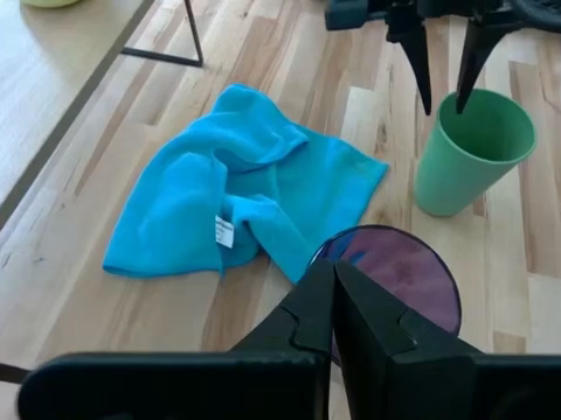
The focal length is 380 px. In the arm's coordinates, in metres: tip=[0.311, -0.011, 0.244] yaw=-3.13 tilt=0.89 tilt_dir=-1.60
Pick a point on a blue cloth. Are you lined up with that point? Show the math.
Blue cloth: at (249, 169)
Where the gripper would land if lowered straight down: (302, 385)
Error right in the picture ≈ -0.058 m
Error up in the picture ≈ 0.212 m
Picture right, in the arm's axes = (cos(yaw), sin(yaw)) = (cos(-3.13), sin(-3.13)) = (-1.000, -0.012)
Picture up, in the arm's axes = (-sin(yaw), cos(yaw)) = (0.012, -1.000)
Move = error right * picture right + error up * picture up = -0.058 * (-1.000, -0.012) + 0.212 * (0.012, -1.000) = (0.061, -0.211) m
Goal = tip + move = (0.311, -0.011) + (0.061, -0.211) = (0.372, -0.222) m
Distance to move = sqrt(0.061^2 + (-0.211)^2) = 0.220 m
Lined up (within 0.02 m)? 0.220 >= 0.02, so no
